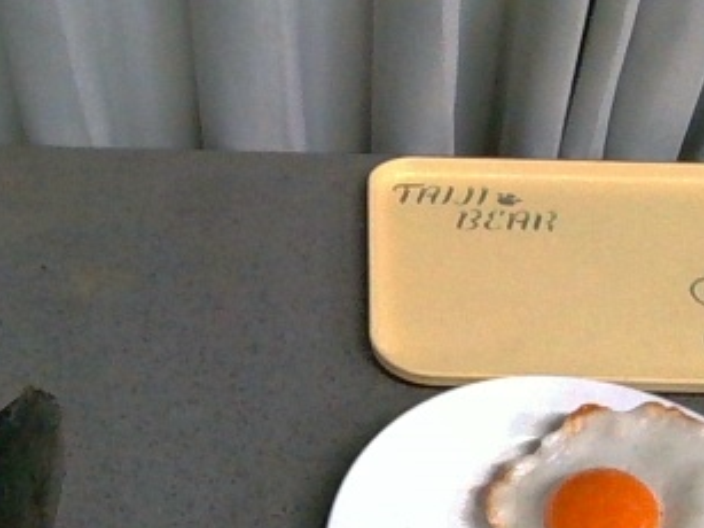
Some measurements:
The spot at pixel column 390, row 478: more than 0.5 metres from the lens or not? Nope
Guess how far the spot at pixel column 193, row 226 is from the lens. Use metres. About 0.60 metres.
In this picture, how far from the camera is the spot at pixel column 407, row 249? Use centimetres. Around 58 centimetres.
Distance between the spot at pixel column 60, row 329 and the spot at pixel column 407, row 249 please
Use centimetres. My estimate is 21 centimetres.
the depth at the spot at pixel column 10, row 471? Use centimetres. 9 centimetres, roughly.
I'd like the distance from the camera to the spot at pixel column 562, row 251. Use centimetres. Looks like 58 centimetres.
